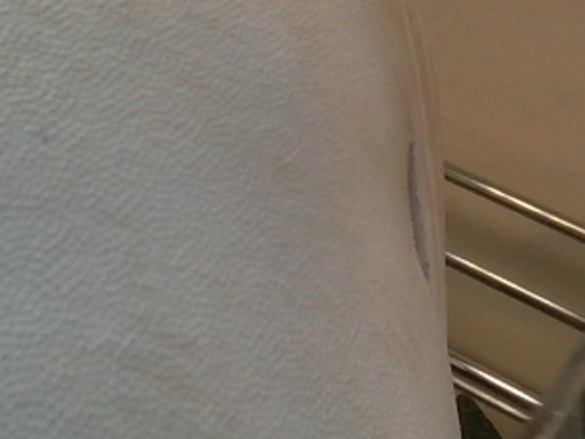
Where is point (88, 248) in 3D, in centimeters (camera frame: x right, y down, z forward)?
(-1.5, 0.2, 6.2)

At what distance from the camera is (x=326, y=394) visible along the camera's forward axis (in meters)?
0.065

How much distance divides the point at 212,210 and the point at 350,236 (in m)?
0.013

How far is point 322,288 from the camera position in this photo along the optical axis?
0.222 feet

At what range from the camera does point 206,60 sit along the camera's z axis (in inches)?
2.67

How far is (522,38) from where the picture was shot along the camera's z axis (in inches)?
16.07

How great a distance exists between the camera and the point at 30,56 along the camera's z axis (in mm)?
64

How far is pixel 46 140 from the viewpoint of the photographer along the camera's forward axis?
2.47 inches

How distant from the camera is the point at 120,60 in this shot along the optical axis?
65mm

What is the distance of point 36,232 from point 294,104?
24 millimetres

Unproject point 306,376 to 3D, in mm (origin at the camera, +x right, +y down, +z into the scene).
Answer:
(1, 13, 65)

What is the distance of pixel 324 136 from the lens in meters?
0.072

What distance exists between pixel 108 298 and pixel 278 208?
16 millimetres

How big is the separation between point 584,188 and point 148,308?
16.01 inches

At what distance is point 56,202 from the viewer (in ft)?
0.204

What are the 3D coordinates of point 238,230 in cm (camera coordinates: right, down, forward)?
(-0.4, 0.1, 6.5)
